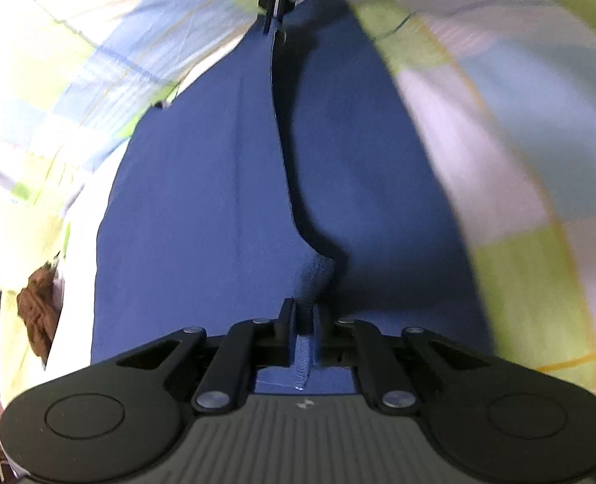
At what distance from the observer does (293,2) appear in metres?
0.231

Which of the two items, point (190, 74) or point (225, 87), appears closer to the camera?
point (225, 87)

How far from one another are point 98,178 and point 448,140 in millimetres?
579

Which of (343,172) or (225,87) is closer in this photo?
(343,172)

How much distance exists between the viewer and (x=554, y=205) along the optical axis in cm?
11.2

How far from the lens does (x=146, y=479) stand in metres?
0.037

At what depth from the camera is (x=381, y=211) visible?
166mm

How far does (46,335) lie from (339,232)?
2.137 feet

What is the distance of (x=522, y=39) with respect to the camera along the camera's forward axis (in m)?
0.143

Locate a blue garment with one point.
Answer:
(206, 212)

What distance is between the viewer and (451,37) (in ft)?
0.580

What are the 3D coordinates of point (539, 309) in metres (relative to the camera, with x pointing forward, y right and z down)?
(0.107, 0.106, 0.031)

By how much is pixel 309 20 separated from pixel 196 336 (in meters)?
0.319

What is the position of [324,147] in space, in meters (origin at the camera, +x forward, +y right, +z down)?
(0.201, 0.017, -0.062)

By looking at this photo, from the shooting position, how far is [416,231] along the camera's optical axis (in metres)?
0.152

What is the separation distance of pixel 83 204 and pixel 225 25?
42.5 centimetres

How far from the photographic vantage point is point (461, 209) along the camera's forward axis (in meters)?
0.140
